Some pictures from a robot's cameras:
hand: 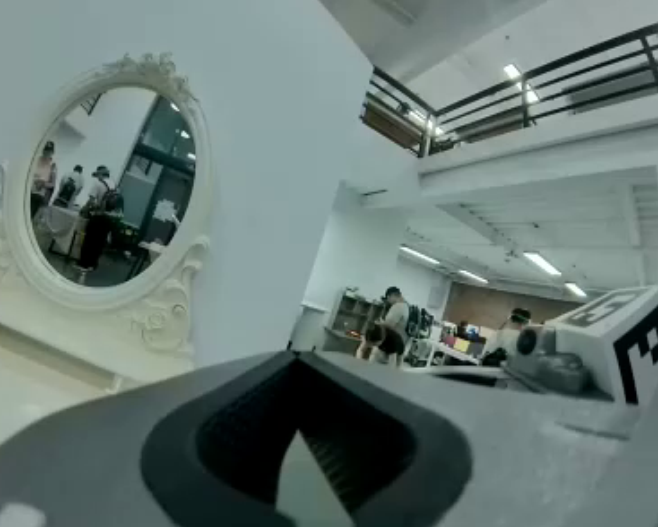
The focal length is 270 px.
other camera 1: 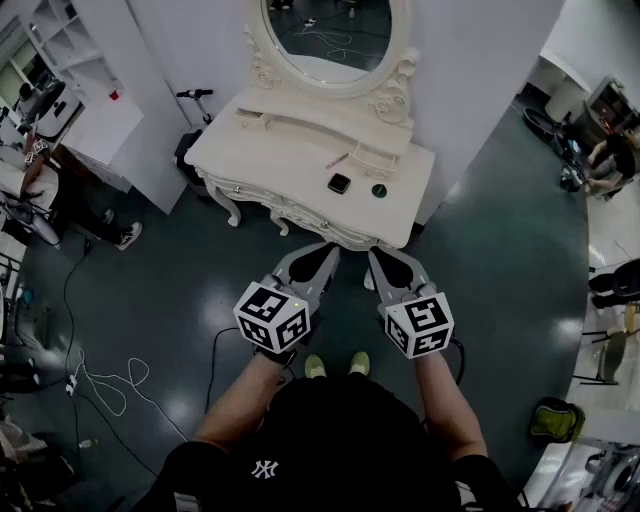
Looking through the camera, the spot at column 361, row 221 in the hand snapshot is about 377.0 centimeters away.
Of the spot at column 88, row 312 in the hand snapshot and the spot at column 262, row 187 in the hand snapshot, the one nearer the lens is the spot at column 88, row 312 in the hand snapshot.
